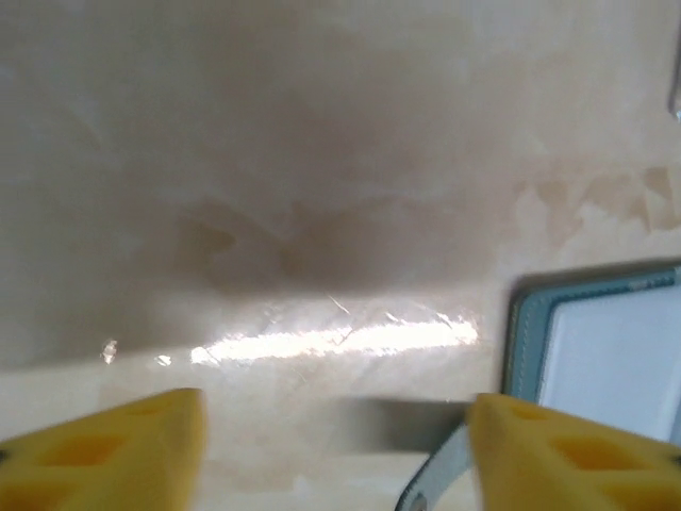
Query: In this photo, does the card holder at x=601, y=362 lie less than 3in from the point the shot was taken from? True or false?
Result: false
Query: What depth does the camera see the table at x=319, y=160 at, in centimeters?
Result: 10.3cm, roughly.
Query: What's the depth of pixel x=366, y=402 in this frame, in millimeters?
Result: It's roughly 130mm from the lens.
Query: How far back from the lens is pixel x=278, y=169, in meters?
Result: That's 0.101m.
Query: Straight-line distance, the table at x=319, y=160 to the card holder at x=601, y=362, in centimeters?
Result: 11.3cm or so.
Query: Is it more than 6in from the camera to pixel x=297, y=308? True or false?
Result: false
